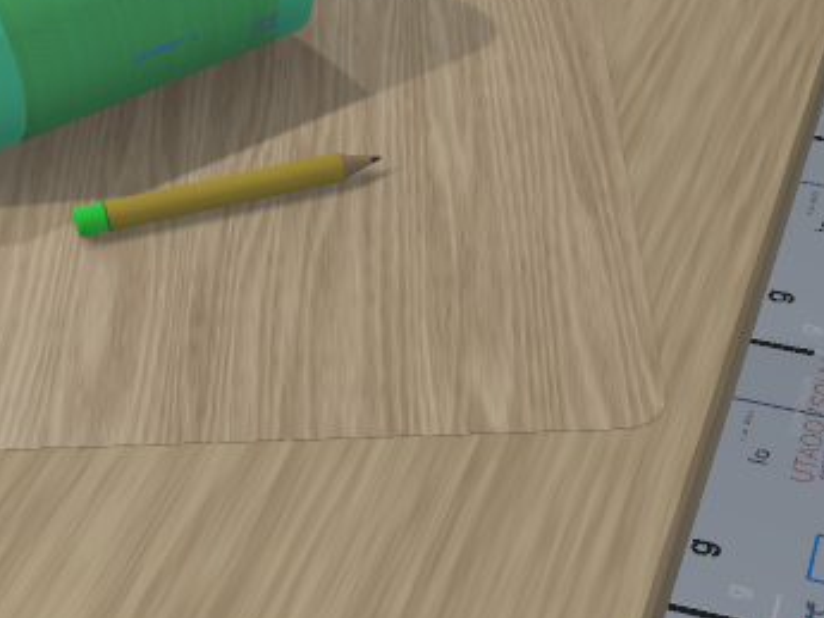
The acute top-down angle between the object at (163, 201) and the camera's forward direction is 72°.
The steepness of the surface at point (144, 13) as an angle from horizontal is 70°.
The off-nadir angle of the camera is 49°.
